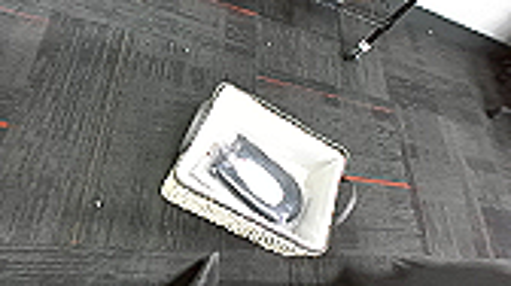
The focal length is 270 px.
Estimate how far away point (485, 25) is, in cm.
151.5
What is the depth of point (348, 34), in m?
1.244
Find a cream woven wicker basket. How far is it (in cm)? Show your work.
Location: (226, 223)
Edge pixels: (185, 135), (332, 208)
Apparent size = √((332 - 185)² + (208 - 135)²) = 164 px
Physical size ≈ 39.1 cm
Distance from the camera = focal length · physical size / apparent size = 270 · 39.1 / 164 = 64.4 cm
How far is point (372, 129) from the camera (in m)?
1.074
